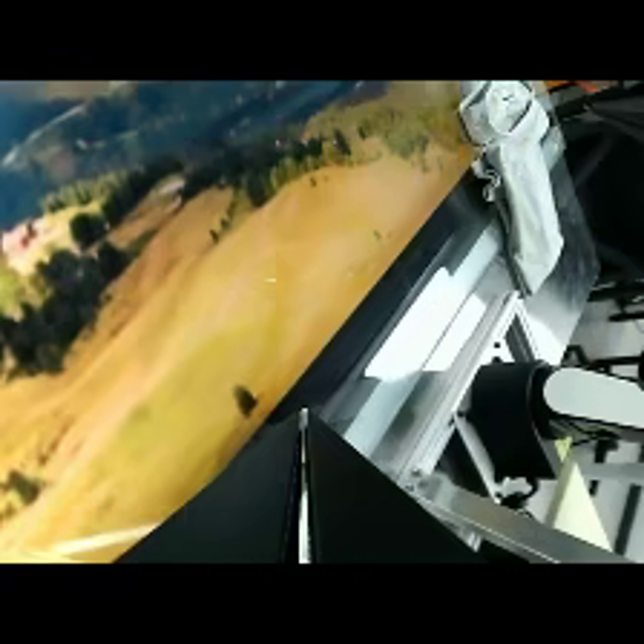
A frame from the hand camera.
Identify the one closer to the camera: the spot at pixel [24, 518] or the spot at pixel [153, 406].
the spot at pixel [24, 518]
Which one is more distant from the lens: the spot at pixel [274, 211] or the spot at pixel [113, 142]?
the spot at pixel [274, 211]
Depth reading at the spot at pixel [225, 406]?
0.557 m
